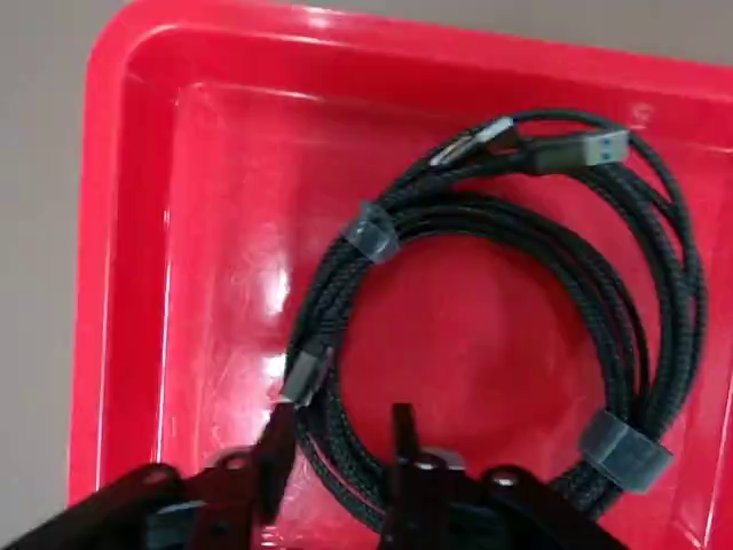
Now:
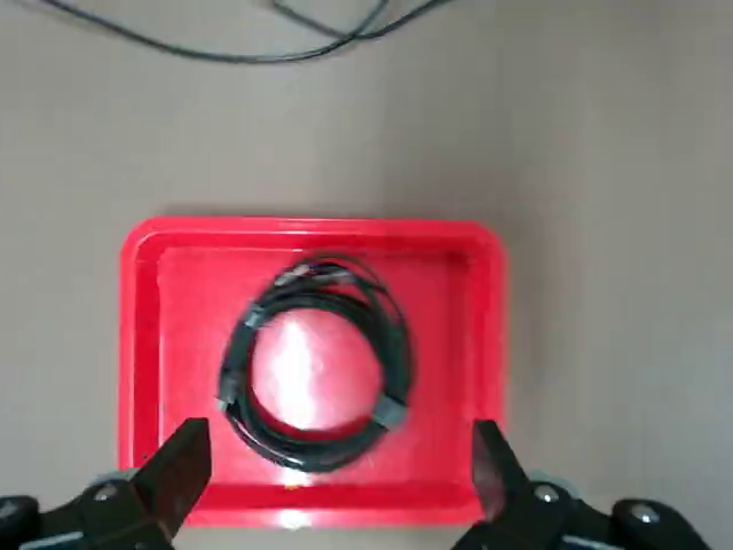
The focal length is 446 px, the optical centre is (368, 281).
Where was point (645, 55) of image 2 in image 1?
out of view
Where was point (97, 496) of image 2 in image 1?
on the gripper
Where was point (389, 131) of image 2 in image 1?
out of view
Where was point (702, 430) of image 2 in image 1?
out of view
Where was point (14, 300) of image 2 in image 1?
out of view
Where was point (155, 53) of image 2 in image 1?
out of view
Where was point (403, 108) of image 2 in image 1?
out of view
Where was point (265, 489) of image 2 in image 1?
out of view
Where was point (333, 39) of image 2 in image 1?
out of view
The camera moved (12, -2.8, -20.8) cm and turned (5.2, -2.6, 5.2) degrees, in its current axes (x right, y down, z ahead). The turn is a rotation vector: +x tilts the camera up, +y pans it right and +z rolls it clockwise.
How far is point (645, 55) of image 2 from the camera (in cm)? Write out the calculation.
In image 1: out of view, so can't triangulate
Depth by eye ≈ 42.6 cm
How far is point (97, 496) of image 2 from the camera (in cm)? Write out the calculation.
In image 1: it moves with the camera, so can't triangulate
Depth by eye ≈ 9.4 cm
